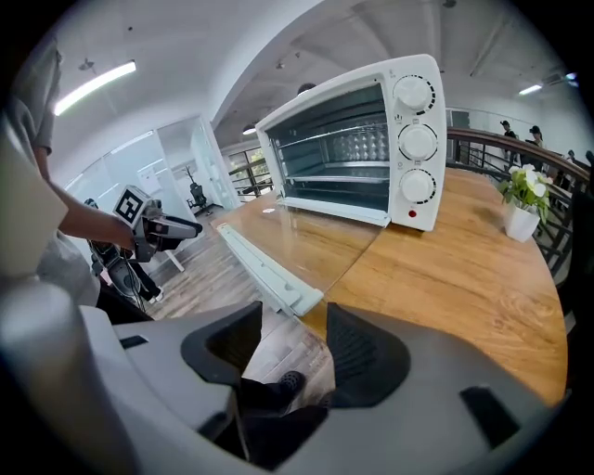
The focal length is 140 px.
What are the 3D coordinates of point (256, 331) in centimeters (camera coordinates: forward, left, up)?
(8.2, 2.8, -6.7)

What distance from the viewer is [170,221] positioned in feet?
0.754

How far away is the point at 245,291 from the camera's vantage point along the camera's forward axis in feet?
3.944

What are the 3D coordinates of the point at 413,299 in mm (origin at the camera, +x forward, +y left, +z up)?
(130, -141, -79)

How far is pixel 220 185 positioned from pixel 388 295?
11.991 feet

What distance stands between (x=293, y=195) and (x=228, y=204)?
3.367m

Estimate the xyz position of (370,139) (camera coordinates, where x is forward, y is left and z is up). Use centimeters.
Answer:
(35.4, -22.9, 29.4)

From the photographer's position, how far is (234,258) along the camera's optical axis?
5.583 ft

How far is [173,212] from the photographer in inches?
86.75

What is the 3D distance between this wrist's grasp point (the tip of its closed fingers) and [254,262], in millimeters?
94

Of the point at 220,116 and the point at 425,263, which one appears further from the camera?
the point at 220,116

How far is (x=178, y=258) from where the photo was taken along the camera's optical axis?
2.149 m

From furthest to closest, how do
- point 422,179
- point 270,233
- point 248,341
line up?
1. point 270,233
2. point 422,179
3. point 248,341

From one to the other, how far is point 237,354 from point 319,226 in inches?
10.89

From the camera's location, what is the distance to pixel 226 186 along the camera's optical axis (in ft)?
9.305

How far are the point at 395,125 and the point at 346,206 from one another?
0.592 ft

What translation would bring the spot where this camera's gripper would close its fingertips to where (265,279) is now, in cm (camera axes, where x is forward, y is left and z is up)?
(4.6, 2.9, 0.1)

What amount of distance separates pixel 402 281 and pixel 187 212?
3322 mm

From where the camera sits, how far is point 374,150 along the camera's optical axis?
1.198 feet

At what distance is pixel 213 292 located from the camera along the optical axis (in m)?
1.280

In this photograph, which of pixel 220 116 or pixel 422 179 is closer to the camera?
pixel 422 179

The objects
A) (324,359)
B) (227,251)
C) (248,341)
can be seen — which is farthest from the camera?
(227,251)

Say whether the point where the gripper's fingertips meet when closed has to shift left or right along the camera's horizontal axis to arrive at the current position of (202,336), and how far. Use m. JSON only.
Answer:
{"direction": "left", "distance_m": 0.029}

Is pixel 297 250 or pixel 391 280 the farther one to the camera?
pixel 297 250

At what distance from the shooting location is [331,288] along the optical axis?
0.583ft

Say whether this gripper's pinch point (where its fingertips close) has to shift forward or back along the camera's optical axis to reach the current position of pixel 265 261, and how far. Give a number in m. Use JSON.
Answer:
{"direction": "forward", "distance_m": 0.075}

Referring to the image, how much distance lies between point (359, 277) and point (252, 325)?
15.4 centimetres
